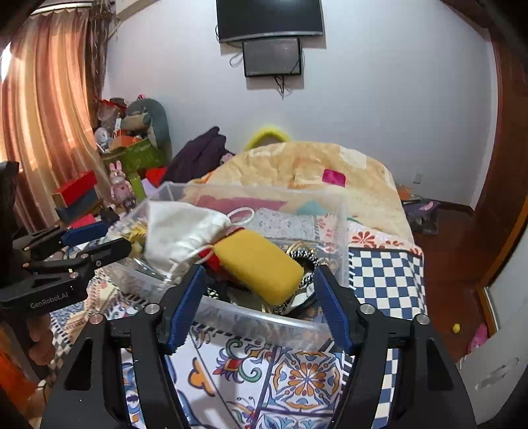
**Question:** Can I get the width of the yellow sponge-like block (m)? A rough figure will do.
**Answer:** 0.04 meters

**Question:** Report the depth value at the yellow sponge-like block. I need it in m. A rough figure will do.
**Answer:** 0.15 meters

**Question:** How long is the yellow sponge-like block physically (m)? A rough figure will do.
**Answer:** 0.07 meters

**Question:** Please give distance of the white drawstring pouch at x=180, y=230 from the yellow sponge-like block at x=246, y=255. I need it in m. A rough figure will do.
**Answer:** 0.07 meters

